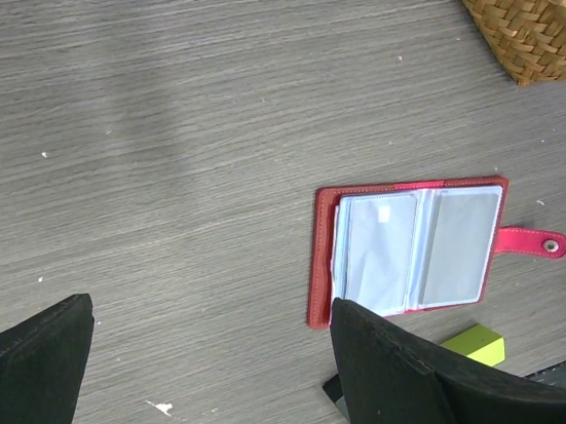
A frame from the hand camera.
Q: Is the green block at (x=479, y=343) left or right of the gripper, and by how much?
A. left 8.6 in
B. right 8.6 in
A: B. right 8.6 in
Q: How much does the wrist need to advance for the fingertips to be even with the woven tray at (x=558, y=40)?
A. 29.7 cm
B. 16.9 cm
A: B. 16.9 cm
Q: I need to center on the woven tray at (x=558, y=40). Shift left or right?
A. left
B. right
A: B. right
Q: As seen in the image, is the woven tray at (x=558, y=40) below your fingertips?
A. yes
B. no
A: B. no
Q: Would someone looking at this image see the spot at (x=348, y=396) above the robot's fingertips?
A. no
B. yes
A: A. no
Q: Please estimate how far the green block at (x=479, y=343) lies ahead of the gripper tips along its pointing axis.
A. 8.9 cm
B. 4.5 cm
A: A. 8.9 cm
